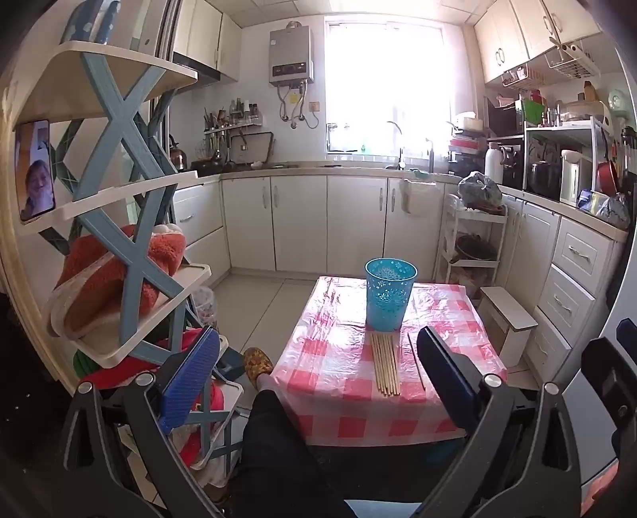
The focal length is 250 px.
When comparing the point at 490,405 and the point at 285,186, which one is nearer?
the point at 490,405

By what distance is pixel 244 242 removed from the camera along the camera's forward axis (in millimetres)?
1735

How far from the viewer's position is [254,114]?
5.907ft

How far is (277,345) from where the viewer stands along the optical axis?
1168 millimetres

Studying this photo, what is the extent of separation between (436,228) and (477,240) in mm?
287

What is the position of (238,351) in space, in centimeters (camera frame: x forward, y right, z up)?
(111.3, -38.8, -45.9)

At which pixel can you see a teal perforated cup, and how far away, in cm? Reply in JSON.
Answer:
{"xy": [389, 294], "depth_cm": 55.0}

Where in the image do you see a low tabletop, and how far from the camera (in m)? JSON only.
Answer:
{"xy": [338, 383], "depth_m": 0.444}

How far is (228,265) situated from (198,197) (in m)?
0.628

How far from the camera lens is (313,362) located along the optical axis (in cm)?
50.2

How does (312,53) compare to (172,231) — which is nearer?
(172,231)

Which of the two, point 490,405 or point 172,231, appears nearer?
point 490,405

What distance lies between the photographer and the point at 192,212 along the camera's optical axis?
132.1 cm

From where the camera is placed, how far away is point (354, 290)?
0.798 meters

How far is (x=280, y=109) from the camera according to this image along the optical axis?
5.899 feet

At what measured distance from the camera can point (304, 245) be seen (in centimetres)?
166.2

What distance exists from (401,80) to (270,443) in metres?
2.384

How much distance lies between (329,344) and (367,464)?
455 mm

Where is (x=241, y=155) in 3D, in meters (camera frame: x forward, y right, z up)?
(1.893, -0.642, 0.878)
